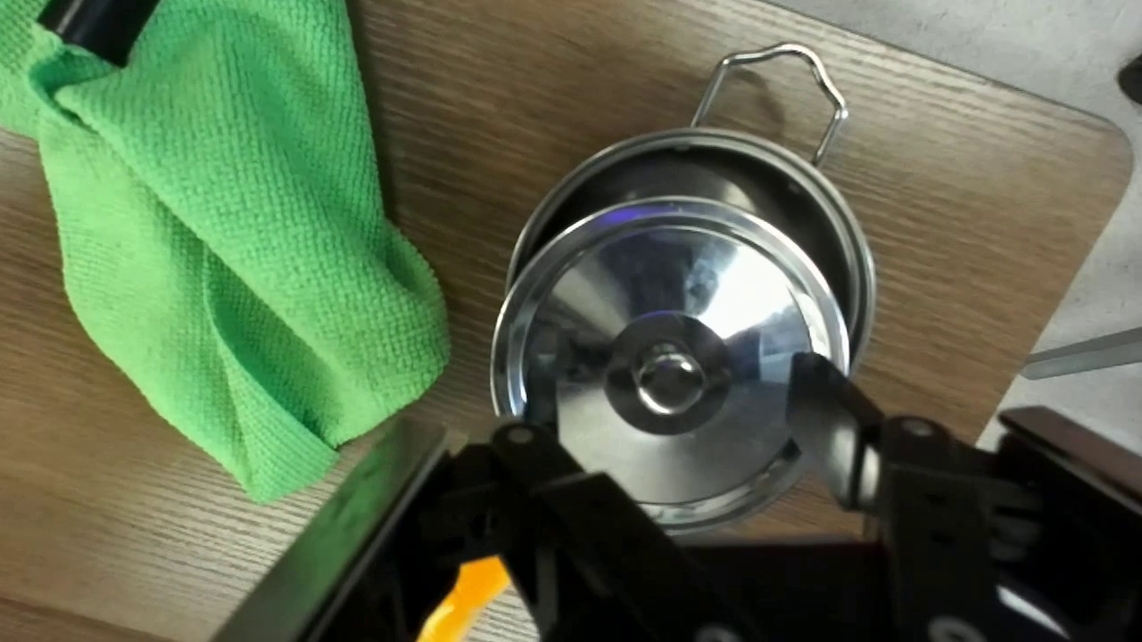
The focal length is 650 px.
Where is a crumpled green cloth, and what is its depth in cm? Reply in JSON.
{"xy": [232, 241], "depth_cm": 16.4}
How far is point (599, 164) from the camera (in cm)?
17.6
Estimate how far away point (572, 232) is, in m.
0.171
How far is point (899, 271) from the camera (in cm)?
20.3
